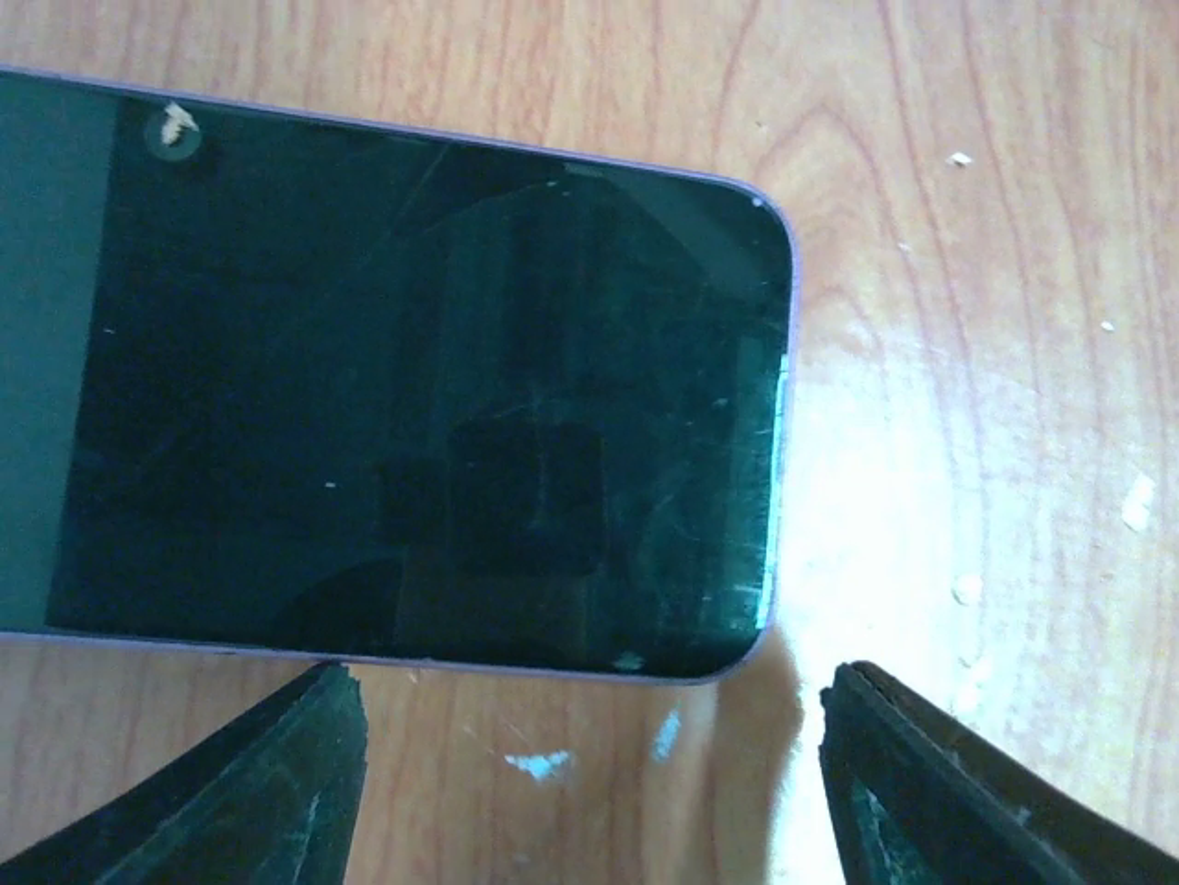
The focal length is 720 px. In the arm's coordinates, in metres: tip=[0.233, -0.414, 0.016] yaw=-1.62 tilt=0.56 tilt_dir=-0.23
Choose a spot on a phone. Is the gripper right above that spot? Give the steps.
Phone: at (361, 391)
Where the gripper would land: (588, 697)
Gap right in the picture ≈ -0.030 m
Gap up in the picture ≈ 0.041 m
Picture right, in the arm's axes = (cos(yaw), sin(yaw)) = (cos(-1.62), sin(-1.62)) = (-0.049, -0.999)
Picture up, in the arm's axes = (-sin(yaw), cos(yaw)) = (0.999, -0.049)
Move = gap right × picture right + gap up × picture up = -0.030 × (-0.049, -0.999) + 0.041 × (0.999, -0.049) = (0.042, 0.028) m
New position = tip + move = (0.233, -0.414) + (0.042, 0.028) = (0.275, -0.386) m
Length of the move = √(0.042² + 0.028²) = 0.050 m
Lined up (within 0.02 m)? 0.050 ≥ 0.02, so no
